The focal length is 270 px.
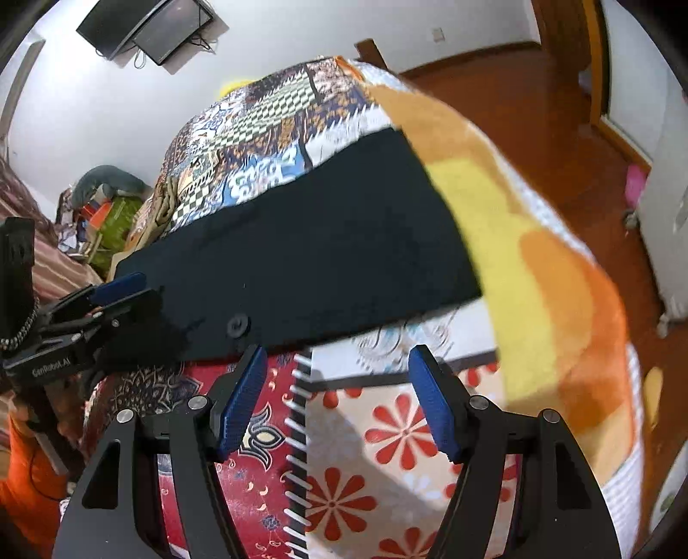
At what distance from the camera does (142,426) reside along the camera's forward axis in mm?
62

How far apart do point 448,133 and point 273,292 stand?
0.222 meters

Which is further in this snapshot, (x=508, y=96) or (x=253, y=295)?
(x=508, y=96)

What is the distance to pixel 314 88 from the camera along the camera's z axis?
14.98 inches

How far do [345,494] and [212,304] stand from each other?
157mm

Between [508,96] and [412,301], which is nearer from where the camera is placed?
[412,301]

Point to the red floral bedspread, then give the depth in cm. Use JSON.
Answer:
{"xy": [369, 434], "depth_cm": 11.5}

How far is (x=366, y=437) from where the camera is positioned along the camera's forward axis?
115 mm

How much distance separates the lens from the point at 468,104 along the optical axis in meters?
0.948

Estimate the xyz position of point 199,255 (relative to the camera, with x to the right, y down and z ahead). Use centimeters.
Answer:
(-13.3, -2.9, 23.6)

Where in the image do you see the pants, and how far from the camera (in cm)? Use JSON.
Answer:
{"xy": [310, 254], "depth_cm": 17.5}

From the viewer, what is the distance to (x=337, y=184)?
201 mm

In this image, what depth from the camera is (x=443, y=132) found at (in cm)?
21.7

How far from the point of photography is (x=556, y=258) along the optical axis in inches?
4.92

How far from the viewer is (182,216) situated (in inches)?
14.80

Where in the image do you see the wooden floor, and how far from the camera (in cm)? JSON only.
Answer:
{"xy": [516, 102], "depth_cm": 81.3}

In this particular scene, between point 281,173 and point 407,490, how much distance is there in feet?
1.001

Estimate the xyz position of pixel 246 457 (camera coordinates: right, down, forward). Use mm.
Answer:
(-47, 90, 113)

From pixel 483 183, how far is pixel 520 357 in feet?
0.490

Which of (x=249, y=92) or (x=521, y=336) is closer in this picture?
(x=521, y=336)
